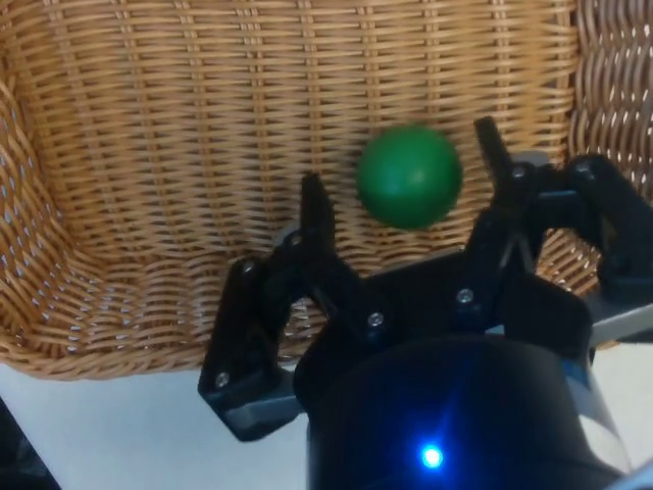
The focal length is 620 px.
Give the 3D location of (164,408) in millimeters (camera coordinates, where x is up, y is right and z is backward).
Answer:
(-93, -100, -380)

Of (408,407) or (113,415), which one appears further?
(113,415)

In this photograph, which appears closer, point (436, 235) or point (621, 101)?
point (621, 101)

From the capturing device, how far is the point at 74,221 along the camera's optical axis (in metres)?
0.299

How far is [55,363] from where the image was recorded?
276 millimetres

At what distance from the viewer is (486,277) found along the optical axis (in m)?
0.144

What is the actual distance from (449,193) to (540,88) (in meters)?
0.066

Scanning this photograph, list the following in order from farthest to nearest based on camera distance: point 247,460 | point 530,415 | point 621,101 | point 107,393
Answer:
point 247,460, point 107,393, point 621,101, point 530,415

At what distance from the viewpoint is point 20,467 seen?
4.426ft

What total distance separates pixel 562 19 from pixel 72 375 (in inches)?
10.14

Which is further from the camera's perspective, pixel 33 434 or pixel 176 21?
pixel 33 434

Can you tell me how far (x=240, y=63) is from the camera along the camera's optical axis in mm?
260

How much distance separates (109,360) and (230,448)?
15.0 centimetres

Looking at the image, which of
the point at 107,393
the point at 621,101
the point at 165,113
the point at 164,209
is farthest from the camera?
the point at 107,393

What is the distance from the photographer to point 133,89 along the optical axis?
0.266m

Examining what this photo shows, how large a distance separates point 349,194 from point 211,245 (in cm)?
7.3

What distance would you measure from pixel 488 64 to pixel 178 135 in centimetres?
13.7

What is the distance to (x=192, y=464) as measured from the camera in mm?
408

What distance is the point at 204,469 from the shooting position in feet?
1.348

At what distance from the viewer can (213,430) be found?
15.39 inches

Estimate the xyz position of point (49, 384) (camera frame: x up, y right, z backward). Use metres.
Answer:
(-0.075, -0.164, -0.368)

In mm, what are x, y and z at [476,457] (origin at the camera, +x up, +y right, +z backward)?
(-34, 25, -104)

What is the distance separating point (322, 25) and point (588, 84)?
113 mm
